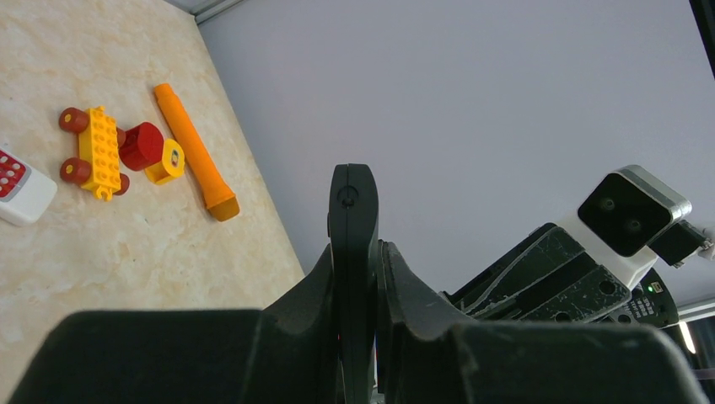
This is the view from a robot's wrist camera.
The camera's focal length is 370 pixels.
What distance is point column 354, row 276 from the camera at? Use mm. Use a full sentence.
Seen from the camera, point column 354, row 276 lies at a depth of 104 millimetres.
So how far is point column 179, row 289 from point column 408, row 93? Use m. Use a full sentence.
The Euclidean distance from point column 179, row 289 to point column 408, row 93 measures 0.594 metres.
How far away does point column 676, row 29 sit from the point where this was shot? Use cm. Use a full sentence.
Point column 676, row 29 appears at a camera distance of 71.3 centimetres.
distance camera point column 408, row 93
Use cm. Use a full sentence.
Seen from the camera, point column 408, row 93 lies at a depth of 80.6 centimetres.
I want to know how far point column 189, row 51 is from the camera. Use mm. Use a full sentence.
Measured from the camera, point column 189, row 51 is 720 millimetres away.
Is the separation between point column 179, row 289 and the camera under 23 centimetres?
no
